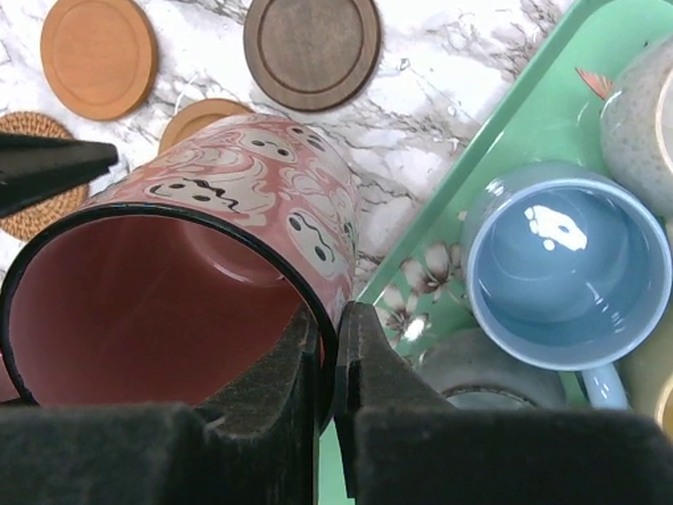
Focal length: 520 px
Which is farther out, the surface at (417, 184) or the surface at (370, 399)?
The surface at (417, 184).

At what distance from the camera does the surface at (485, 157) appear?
31.6 centimeters.

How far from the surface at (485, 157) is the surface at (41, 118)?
32.0 centimeters.

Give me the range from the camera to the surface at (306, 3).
32.3 centimeters.

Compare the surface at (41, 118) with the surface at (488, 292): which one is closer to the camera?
The surface at (488, 292).

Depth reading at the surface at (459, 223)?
32.8 centimeters.

